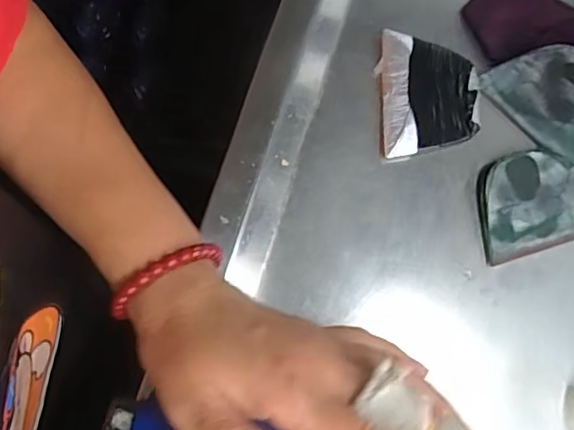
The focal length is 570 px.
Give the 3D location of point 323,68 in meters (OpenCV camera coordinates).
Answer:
(0.022, -0.097, 0.374)

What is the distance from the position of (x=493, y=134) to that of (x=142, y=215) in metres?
0.233

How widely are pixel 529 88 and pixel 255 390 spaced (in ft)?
0.870

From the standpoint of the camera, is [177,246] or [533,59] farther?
[533,59]

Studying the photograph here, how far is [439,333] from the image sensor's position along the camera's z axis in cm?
34.8

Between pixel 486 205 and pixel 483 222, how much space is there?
0.035ft

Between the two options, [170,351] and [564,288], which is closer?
[170,351]

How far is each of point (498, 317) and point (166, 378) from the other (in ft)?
0.681

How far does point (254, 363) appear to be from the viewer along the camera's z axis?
0.233 meters

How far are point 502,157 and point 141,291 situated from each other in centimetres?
24.2

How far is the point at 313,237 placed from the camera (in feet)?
1.143

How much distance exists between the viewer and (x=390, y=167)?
0.367 m

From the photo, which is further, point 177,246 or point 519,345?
point 519,345

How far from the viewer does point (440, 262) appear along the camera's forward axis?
0.356 metres

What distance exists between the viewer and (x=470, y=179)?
37.3cm

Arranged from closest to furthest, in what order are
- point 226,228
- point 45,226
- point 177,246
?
point 177,246
point 45,226
point 226,228

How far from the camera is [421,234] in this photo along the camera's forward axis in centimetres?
35.9

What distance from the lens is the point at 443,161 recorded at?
14.66 inches

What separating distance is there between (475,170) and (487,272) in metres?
0.063

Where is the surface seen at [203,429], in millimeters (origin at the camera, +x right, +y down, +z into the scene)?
(-33, 83, 222)

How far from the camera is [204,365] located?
0.762 feet

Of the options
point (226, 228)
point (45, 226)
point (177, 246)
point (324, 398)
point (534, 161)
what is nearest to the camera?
point (324, 398)

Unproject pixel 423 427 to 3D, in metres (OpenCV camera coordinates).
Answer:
(0.052, 0.084, 0.243)
